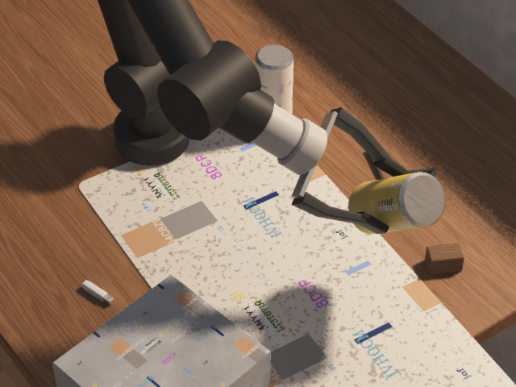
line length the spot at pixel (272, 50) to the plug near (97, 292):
1.4 feet
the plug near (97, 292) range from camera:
5.9 feet
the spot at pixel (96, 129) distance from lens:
6.7 feet
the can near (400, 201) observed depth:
5.4 feet
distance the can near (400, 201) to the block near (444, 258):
0.7 feet
